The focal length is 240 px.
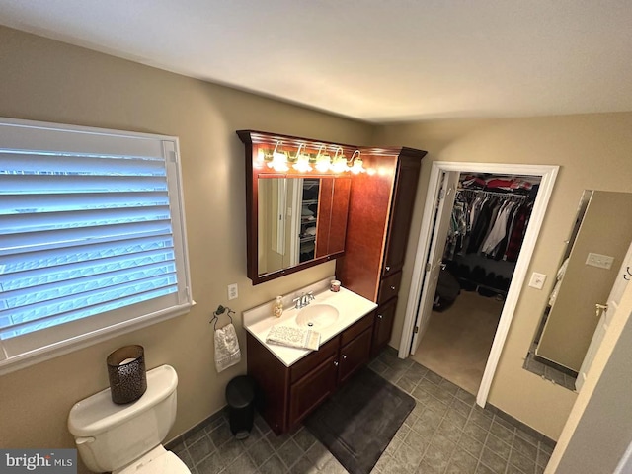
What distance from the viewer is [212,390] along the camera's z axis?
72.7 inches

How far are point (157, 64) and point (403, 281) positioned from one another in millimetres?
2509

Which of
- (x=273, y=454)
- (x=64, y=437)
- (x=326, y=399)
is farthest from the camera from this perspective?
(x=326, y=399)

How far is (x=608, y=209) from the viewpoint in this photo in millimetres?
1574

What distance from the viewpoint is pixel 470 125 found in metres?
1.94

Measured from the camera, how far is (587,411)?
2.77 feet

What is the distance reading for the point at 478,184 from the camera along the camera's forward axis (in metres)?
3.75

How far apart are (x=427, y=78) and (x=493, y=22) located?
0.48 meters

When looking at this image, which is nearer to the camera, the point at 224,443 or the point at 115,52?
the point at 115,52

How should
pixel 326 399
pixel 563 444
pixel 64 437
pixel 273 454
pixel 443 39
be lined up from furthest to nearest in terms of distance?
pixel 326 399 > pixel 273 454 > pixel 64 437 > pixel 563 444 > pixel 443 39

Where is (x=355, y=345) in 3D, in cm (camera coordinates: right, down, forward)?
(34, 95, 214)

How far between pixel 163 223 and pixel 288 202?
2.75 ft

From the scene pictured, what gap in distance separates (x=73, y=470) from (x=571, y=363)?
322cm

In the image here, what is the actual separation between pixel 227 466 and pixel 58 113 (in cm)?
219

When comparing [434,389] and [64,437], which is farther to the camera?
[434,389]

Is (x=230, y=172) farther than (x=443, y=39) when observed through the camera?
Yes

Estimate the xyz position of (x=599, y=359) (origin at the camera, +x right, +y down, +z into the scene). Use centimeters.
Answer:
(102, 44, 88)

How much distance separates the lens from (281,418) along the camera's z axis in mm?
1719

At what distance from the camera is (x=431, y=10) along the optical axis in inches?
25.4

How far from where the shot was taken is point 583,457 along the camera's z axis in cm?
86

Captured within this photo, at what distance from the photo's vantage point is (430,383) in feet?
7.84

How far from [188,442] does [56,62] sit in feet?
7.57

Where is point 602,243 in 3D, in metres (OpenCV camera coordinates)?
(1.92, 0.04, 1.64)
